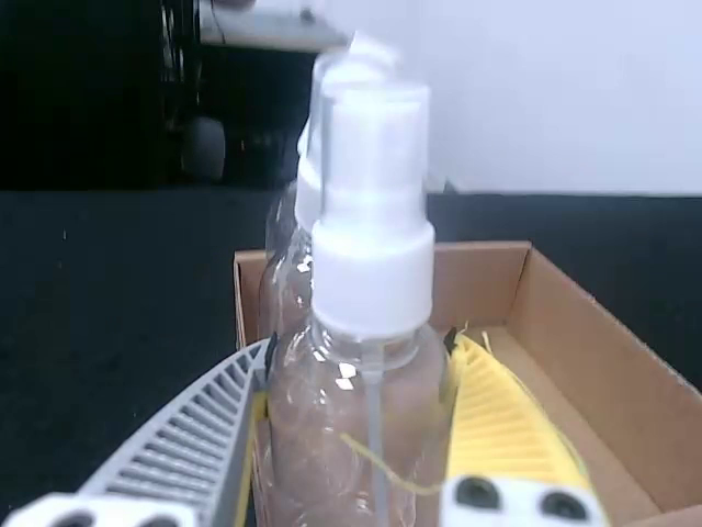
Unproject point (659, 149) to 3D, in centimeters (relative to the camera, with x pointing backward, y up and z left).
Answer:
(-80.3, 17.4, -51.6)

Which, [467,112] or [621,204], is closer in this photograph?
[621,204]

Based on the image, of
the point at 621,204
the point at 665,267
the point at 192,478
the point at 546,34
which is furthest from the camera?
the point at 546,34

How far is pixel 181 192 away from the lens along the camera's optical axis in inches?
16.22

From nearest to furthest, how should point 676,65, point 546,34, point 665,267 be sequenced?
point 665,267
point 676,65
point 546,34

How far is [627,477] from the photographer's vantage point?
0.707 feet

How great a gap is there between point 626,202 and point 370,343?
521mm

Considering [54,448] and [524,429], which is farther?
[54,448]

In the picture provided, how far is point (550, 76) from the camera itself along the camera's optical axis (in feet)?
3.38

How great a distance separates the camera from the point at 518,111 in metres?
1.13

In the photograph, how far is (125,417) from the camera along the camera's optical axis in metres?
0.22

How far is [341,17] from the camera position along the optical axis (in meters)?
1.72

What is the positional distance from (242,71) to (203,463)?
1556 millimetres

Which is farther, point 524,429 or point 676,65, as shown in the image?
point 676,65

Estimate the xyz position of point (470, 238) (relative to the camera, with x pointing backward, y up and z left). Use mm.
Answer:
(-408, 16, -108)

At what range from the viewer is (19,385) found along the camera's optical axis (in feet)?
0.73

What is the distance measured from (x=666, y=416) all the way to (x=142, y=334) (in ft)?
0.80

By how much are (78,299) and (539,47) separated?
42.04 inches

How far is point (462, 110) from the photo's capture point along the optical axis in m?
1.34

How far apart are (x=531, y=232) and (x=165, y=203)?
1.009 feet

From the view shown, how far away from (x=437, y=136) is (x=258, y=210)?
1182mm

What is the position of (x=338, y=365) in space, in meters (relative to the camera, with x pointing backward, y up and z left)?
(-0.107, -0.023, 0.000)

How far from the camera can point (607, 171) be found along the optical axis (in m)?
0.91
